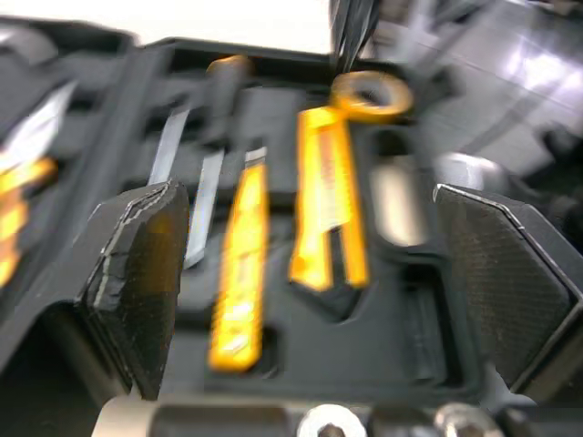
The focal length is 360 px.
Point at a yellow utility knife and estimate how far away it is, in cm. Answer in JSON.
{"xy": [238, 318], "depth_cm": 17.2}
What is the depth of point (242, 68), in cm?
27.9
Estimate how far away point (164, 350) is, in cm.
7.5
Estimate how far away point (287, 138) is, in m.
0.246
